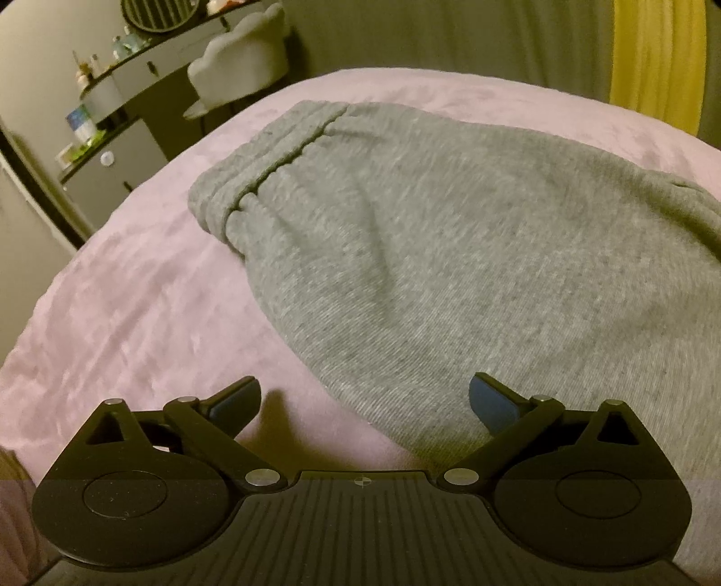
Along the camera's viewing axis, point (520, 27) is 73.1 centimetres out.
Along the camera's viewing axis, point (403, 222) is 19.8 centimetres out.
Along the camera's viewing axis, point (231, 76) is 106.2 centimetres out.
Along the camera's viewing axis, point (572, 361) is 13.0 centimetres out.
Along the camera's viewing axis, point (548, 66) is 78.7 centimetres out.
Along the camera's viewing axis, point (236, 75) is 106.8 centimetres out.
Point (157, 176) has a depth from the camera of 41.3 centimetres.
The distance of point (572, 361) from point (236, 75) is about 143.5 centimetres.
